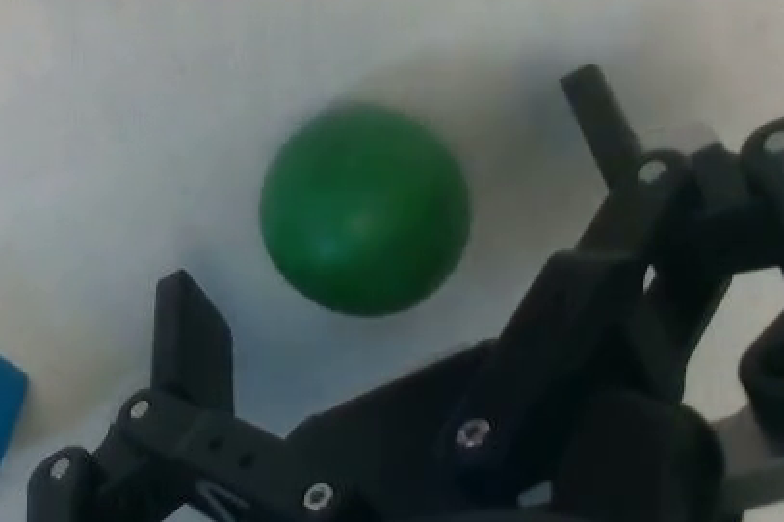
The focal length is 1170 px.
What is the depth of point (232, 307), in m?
0.293
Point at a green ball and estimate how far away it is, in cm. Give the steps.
Pixel: (365, 201)
Opposite edges: (291, 138), (438, 285)
Size in pixels = sqrt((438 - 291)^2 + (285 - 138)^2) = 208 px
Actual size: about 4.2 cm
Distance from the camera = focal length * actual size / size in pixels = 1170 * 4.2 / 208 = 23.6 cm
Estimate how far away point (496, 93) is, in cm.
24.8
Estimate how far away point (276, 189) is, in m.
0.237
